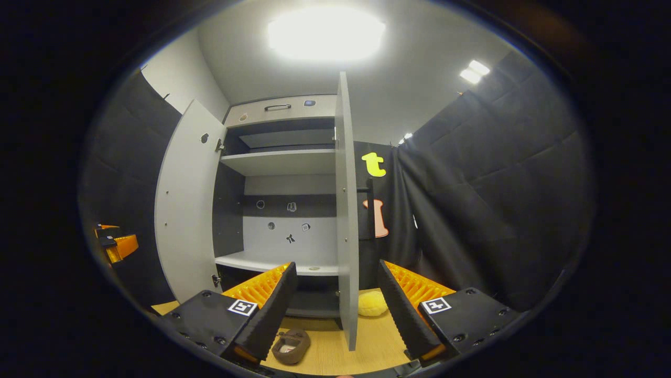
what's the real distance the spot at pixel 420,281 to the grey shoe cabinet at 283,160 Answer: Roughly 24.4 in in a straight line.
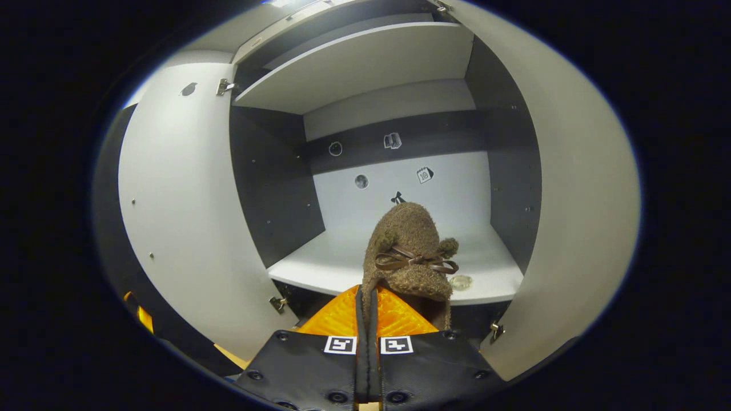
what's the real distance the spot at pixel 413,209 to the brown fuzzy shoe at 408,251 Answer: Roughly 2.0 in in a straight line.
